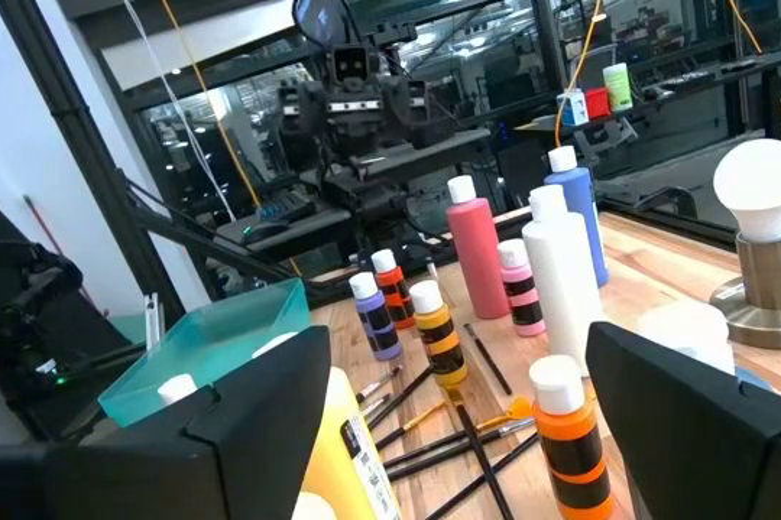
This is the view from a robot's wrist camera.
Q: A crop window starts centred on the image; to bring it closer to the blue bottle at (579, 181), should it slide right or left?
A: Right.
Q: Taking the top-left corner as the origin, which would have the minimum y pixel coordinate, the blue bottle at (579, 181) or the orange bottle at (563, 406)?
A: The blue bottle.
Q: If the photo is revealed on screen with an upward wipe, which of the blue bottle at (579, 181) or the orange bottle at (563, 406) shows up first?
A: The orange bottle.
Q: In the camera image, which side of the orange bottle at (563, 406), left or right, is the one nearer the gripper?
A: Left.
